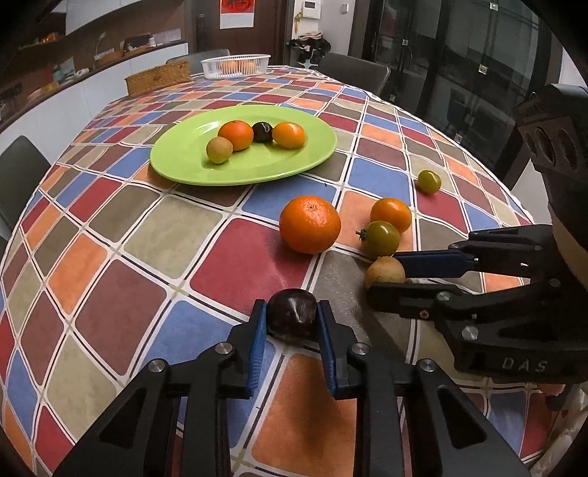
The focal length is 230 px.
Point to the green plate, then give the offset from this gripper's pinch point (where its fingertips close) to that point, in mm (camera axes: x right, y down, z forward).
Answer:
[315,154], offset (25, -129, 80)

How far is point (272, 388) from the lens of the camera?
10.2 cm

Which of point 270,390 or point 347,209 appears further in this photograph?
point 347,209

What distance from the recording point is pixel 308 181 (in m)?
0.21

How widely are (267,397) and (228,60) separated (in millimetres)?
826

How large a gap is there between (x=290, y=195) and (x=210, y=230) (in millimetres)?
76

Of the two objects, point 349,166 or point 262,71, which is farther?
point 262,71

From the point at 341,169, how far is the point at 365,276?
0.14 metres

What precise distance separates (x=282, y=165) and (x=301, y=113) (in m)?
0.15

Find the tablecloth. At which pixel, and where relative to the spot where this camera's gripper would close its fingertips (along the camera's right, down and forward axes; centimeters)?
(110, 235), offset (-16.3, -4.8, 2.5)

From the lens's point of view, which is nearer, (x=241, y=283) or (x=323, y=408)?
(x=323, y=408)

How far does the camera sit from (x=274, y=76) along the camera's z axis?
60.1 centimetres

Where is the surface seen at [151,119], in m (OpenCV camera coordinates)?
(-0.284, -0.266, 0.339)

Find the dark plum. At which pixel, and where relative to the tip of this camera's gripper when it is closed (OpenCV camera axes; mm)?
[293, 316], offset (1, -2, -24)

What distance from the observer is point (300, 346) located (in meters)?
0.12

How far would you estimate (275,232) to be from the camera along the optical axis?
167mm

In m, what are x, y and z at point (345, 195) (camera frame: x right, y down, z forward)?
(0.050, -0.050, 0.200)

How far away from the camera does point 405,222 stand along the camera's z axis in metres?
0.16

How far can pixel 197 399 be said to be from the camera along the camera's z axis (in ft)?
0.17

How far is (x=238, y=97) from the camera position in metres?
0.41
